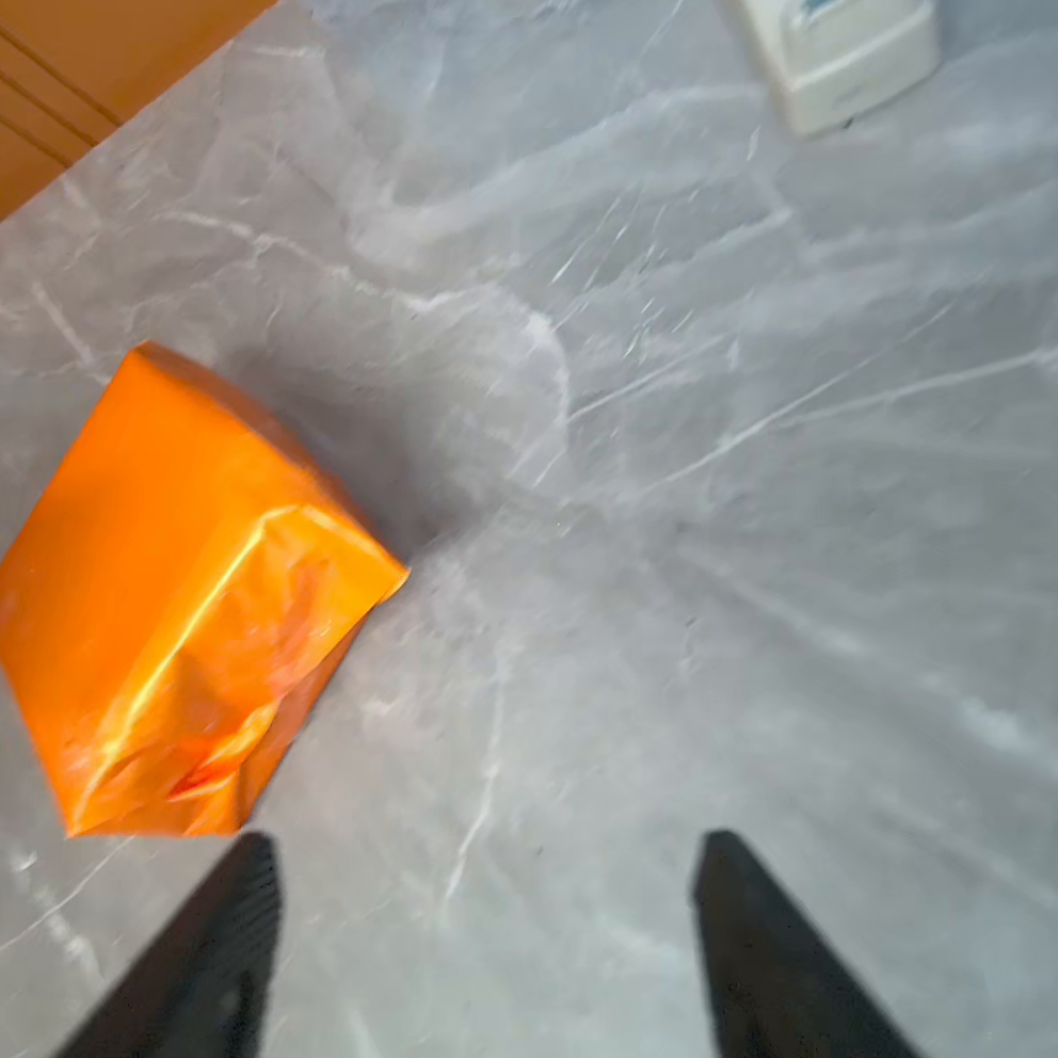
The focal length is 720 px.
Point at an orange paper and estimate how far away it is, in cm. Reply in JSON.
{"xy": [196, 568], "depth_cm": 25.1}
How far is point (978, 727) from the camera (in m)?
0.193
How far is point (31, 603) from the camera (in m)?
0.300
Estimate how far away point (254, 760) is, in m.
0.283
